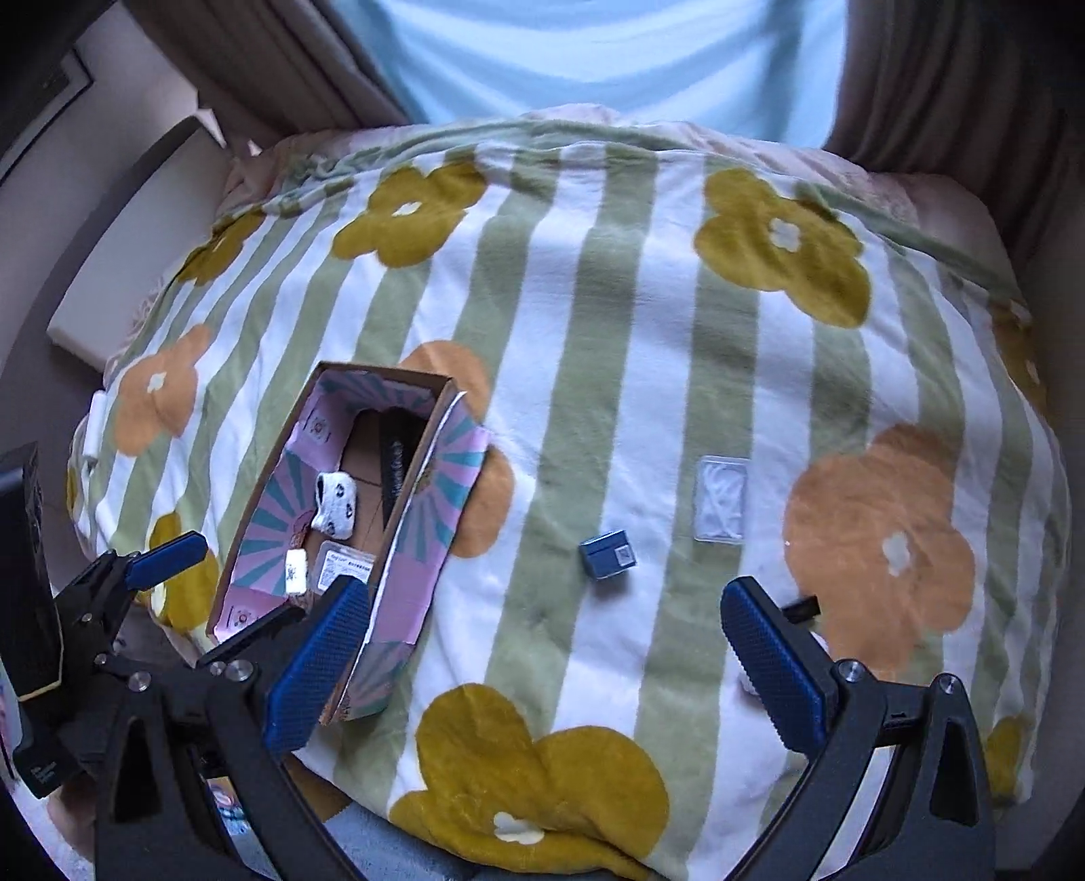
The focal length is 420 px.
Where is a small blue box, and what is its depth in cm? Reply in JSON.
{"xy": [607, 554], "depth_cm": 34.2}
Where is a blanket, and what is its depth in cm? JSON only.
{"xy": [611, 339], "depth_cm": 43.4}
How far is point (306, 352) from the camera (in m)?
0.50
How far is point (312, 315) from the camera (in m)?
0.51
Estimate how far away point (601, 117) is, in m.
0.51
